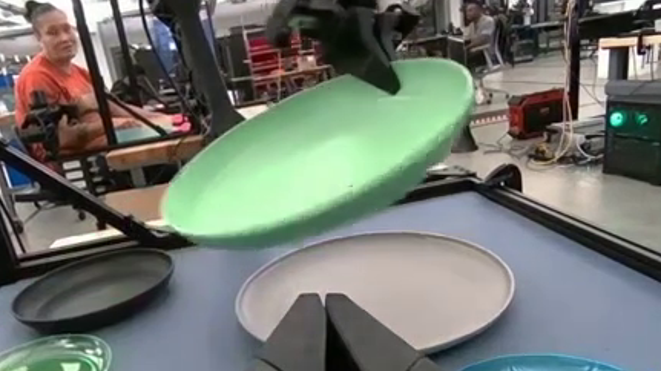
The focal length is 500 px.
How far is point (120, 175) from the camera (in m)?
2.025
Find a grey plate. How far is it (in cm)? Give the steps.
Position in the image: (379, 290)
Edges: (247, 280), (512, 297)
Size in pixels = √((512 - 247)² + (297 - 280)²) = 266 px
True size ≈ 26.4 cm
Distance from the camera = focal length · true size / size in pixels = 500 · 26.4 / 266 = 49.6 cm
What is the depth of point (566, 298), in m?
0.434
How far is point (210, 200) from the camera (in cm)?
43.4
